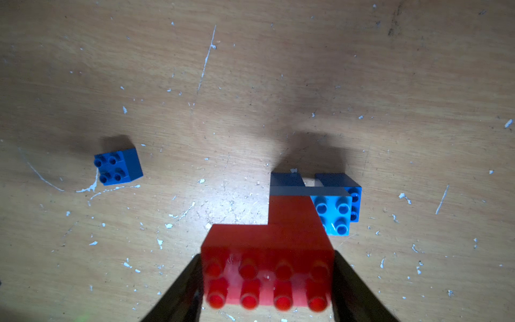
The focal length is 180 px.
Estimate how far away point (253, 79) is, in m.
0.18
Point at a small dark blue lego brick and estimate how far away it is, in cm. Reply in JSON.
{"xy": [118, 165], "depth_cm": 18.4}
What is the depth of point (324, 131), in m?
0.18
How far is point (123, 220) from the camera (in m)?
0.22
